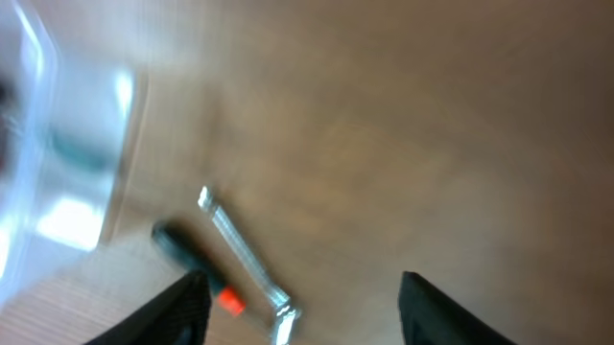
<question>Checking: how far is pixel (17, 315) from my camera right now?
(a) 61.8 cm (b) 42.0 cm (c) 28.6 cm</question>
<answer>c</answer>
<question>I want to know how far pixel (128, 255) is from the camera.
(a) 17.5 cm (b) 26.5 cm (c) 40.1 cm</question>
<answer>b</answer>
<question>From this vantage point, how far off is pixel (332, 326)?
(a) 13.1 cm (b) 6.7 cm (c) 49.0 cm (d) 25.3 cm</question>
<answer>d</answer>
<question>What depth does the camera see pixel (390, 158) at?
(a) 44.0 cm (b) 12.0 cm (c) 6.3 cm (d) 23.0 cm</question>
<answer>d</answer>
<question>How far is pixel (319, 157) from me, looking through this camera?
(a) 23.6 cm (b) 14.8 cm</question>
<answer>a</answer>
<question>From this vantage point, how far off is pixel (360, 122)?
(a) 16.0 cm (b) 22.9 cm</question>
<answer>b</answer>
